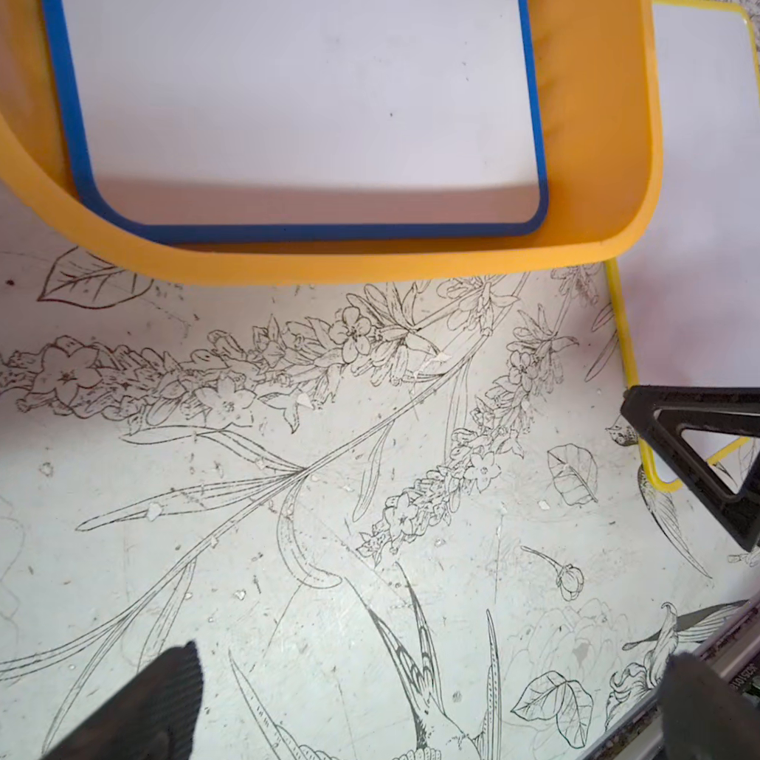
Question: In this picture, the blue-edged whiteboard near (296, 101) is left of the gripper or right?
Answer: Left.

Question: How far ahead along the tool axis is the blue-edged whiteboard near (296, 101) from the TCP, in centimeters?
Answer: ~17.6cm.

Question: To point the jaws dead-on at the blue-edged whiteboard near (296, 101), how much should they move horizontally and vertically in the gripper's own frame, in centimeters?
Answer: 5.7cm to the left and 9.8cm up.

